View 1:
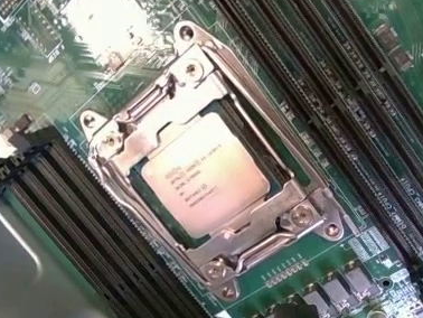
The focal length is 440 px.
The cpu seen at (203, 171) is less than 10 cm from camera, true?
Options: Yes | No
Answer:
No
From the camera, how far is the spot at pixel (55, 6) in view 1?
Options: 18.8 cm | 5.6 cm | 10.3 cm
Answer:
18.8 cm
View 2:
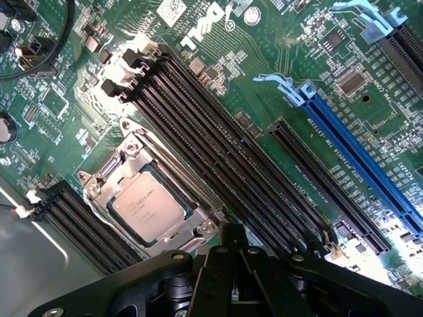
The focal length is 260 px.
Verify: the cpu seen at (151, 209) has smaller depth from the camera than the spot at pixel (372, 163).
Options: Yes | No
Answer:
No
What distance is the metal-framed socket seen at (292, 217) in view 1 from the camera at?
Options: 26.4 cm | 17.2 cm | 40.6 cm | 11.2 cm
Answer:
17.2 cm
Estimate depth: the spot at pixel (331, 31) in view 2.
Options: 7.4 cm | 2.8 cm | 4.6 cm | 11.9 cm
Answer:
11.9 cm
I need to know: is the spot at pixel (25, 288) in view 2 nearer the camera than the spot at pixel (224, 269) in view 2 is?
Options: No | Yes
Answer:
No
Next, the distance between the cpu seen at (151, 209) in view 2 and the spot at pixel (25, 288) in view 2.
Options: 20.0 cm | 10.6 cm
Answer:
10.6 cm
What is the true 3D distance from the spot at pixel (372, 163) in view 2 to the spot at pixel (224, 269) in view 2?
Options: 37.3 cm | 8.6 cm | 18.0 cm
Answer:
8.6 cm
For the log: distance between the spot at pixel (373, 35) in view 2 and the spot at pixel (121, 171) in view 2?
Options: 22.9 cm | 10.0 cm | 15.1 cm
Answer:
15.1 cm
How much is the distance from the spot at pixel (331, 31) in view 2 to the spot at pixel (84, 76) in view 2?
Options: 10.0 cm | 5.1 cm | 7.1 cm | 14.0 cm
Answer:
14.0 cm
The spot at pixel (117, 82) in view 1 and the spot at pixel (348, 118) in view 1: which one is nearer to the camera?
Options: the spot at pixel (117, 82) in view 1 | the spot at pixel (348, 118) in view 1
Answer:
the spot at pixel (348, 118) in view 1
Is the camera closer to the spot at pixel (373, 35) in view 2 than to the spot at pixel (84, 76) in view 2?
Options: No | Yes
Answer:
Yes
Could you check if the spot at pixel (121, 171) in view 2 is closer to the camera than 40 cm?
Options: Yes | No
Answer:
Yes
